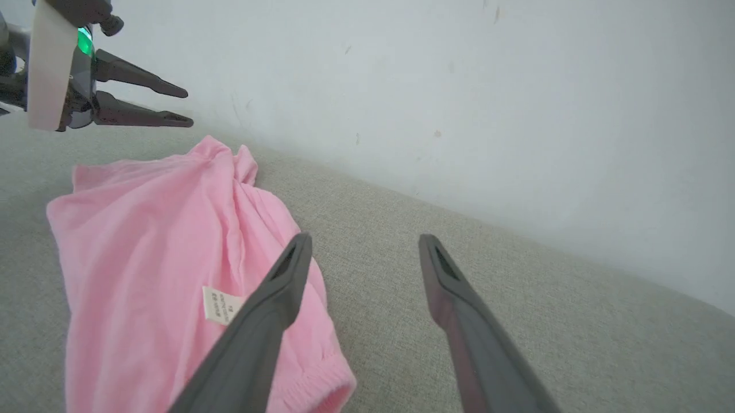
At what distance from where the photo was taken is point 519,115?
0.348 m

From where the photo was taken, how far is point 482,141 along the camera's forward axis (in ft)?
1.269

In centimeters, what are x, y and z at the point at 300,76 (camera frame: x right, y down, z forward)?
(-10.8, -20.9, 45.6)

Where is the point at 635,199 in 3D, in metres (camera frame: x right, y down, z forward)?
(0.336, -0.007, 0.340)

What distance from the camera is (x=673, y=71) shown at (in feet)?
0.858

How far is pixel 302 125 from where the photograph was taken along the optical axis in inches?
19.94

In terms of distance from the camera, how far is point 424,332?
0.669 ft

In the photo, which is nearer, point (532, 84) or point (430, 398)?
point (430, 398)

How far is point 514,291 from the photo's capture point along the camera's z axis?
9.76 inches

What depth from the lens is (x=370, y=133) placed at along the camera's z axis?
461 millimetres

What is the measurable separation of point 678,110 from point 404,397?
0.385 meters

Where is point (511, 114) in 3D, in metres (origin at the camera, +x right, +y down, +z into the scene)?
(0.182, -0.114, 0.352)

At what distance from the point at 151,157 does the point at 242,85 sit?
0.241 metres

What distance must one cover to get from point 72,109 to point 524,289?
0.418m

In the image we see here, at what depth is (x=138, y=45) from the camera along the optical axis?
1.760ft

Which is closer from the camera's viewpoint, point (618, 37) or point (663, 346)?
point (663, 346)

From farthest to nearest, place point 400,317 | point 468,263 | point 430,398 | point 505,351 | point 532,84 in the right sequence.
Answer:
point 532,84 > point 468,263 > point 400,317 > point 430,398 > point 505,351

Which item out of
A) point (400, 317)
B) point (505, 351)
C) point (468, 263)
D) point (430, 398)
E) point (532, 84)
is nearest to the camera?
point (505, 351)

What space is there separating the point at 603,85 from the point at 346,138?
1.139ft

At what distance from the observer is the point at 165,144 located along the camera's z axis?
1.167ft

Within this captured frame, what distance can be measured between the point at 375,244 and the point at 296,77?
33.6 centimetres

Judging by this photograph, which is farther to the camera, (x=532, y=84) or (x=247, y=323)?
(x=532, y=84)

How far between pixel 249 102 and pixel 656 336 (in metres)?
0.630
